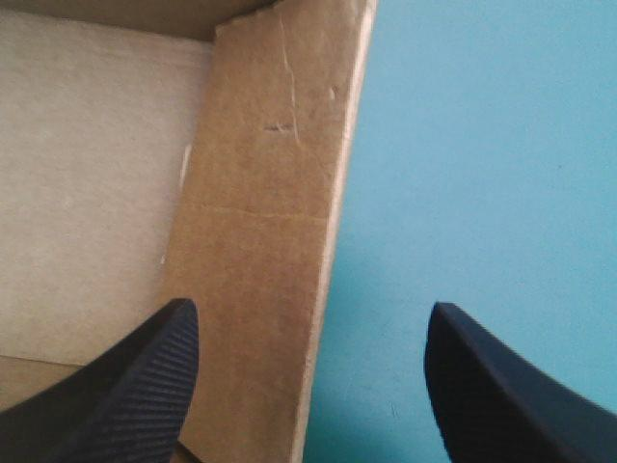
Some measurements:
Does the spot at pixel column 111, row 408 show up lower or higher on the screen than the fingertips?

lower

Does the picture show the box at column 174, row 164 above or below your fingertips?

above

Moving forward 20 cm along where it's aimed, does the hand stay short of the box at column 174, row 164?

no

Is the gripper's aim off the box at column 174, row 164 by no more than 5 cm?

no

